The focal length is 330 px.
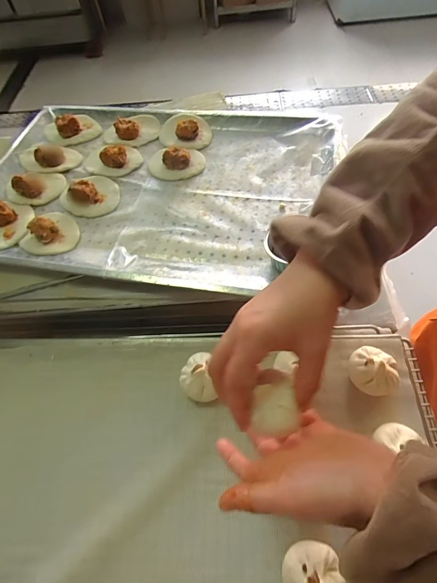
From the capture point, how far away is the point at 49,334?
511mm

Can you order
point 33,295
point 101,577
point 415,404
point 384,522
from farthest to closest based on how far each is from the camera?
point 33,295, point 415,404, point 101,577, point 384,522

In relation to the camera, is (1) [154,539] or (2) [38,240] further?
(2) [38,240]

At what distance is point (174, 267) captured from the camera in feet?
1.464

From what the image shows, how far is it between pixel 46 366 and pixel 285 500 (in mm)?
341

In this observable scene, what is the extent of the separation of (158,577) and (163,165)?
536mm

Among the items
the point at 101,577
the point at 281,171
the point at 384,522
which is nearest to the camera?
the point at 384,522

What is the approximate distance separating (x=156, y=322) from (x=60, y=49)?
1.814m

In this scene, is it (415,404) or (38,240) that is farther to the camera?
(38,240)

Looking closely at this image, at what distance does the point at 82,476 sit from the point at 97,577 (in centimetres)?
9.0

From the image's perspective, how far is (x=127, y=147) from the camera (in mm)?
557

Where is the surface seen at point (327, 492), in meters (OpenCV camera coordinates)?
(0.069, 0.127, 0.205)

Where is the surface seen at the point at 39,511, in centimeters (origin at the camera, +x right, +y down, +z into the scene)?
(-18.7, 23.0, 34.1)

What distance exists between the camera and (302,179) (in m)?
0.523

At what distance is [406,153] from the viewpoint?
0.242 metres

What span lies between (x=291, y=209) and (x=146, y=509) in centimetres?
42.9

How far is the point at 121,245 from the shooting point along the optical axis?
468 millimetres

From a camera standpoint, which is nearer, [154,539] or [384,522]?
[384,522]

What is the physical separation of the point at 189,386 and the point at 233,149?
0.415 m

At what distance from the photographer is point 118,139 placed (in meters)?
0.568

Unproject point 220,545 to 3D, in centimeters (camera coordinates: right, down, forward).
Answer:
(0.2, 25.4, 32.6)

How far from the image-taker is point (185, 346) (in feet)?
1.411

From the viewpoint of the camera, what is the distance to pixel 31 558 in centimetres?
32.2
